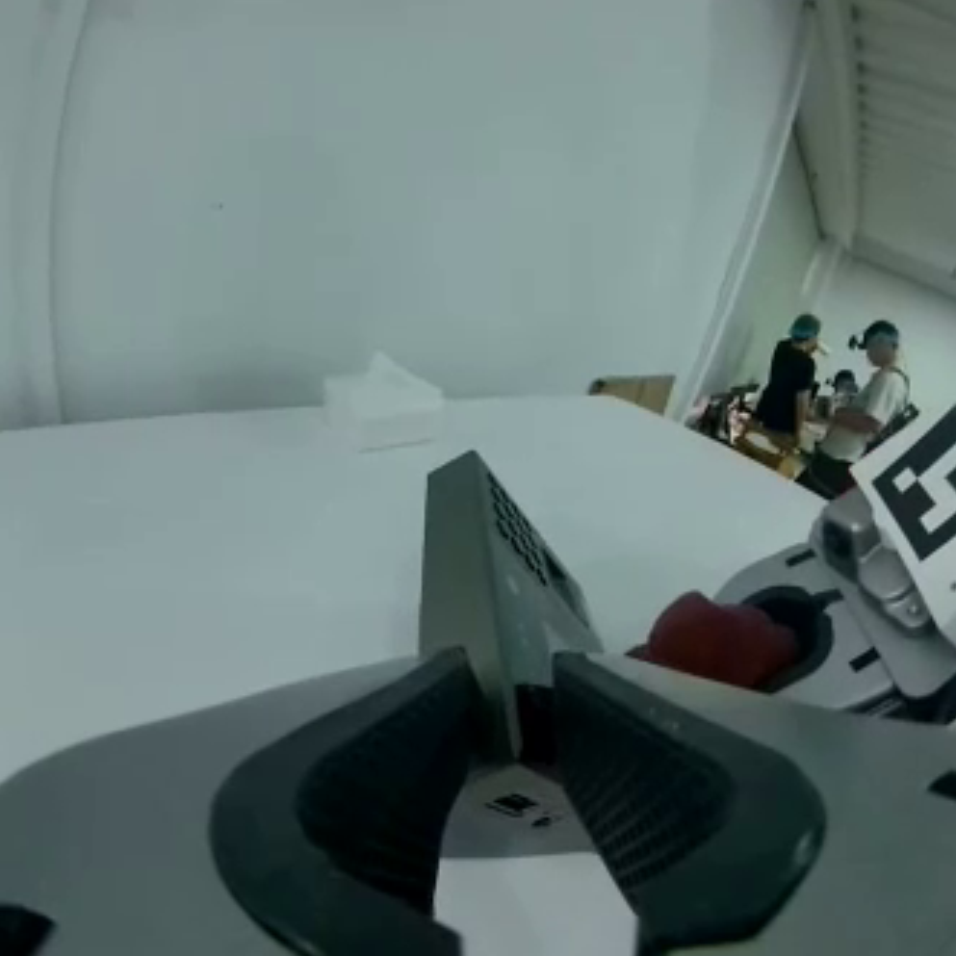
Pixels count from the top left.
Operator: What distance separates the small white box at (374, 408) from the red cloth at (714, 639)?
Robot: 344 mm
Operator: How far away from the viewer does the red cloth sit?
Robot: 164 mm
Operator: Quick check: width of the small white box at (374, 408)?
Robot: 114 mm
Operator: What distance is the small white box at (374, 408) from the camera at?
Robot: 405 mm
